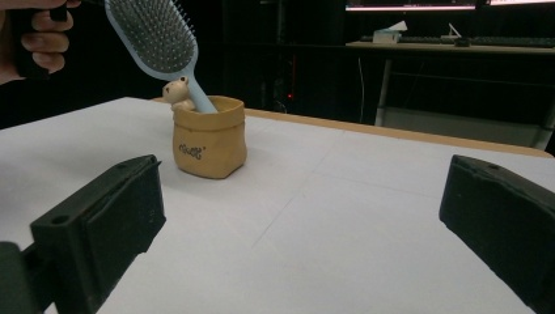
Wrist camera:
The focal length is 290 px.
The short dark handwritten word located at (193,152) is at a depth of 303mm.
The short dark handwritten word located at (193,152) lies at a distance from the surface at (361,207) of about 180mm.
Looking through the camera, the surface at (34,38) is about 248mm away.
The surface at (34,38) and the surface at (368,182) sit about 343mm from each other.
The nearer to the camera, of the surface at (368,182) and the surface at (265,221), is the surface at (265,221).
